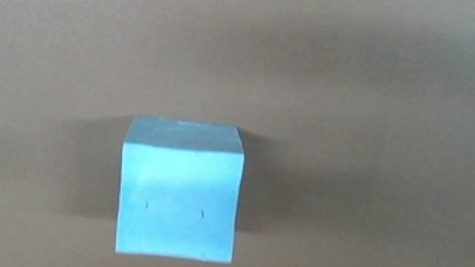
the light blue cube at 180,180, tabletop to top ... 5.6 cm
